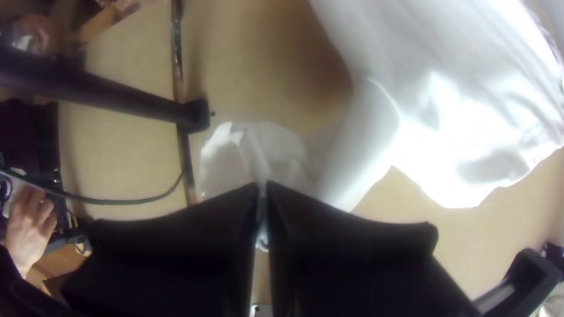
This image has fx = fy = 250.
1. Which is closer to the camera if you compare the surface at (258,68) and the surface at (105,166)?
the surface at (258,68)
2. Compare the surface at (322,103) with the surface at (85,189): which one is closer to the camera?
the surface at (322,103)
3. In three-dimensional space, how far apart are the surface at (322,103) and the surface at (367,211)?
roughly 0.149 metres
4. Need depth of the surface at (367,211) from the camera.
roughly 0.293 metres
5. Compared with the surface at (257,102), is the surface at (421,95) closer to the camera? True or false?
true
